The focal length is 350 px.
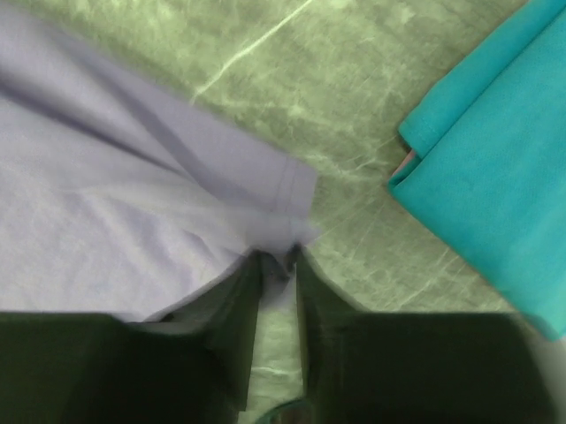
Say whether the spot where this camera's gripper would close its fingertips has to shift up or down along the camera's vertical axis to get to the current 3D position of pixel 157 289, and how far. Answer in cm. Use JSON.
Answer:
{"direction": "down", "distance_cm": 3.4}

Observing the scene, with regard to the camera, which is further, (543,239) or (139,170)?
(543,239)

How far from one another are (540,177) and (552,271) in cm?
7.3

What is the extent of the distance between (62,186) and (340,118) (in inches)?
6.43

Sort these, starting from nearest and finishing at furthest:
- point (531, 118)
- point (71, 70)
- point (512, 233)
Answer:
point (71, 70), point (531, 118), point (512, 233)

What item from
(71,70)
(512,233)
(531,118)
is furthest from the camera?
(512,233)

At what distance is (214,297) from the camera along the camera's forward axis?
0.294 feet

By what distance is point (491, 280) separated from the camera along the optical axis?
0.784ft

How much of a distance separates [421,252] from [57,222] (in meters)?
0.247

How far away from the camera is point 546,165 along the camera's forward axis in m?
0.202

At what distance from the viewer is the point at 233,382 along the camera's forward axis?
0.239ft

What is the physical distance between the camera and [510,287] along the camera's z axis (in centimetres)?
23.7

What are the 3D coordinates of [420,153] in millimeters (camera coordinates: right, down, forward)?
(74, -32, 195)

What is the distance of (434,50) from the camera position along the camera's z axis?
0.203 metres

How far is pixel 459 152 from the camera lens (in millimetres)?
190

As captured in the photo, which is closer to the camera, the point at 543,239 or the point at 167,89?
the point at 167,89

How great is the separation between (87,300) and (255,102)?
167mm

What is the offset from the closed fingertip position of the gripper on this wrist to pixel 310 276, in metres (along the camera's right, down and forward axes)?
(0.012, 0.002, -0.043)

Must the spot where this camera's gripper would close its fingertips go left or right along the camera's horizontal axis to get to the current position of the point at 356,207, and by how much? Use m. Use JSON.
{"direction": "right", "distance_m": 0.051}

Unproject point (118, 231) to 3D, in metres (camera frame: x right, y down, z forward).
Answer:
(-0.103, 0.013, 0.208)

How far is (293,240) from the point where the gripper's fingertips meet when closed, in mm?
88

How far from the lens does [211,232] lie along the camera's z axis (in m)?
0.217

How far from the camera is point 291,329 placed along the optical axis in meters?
0.275

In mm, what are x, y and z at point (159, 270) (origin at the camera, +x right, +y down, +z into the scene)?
(-85, 39, 226)

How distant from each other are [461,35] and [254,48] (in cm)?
12.2

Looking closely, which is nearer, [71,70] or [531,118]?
[71,70]

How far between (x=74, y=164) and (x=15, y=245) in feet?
0.207
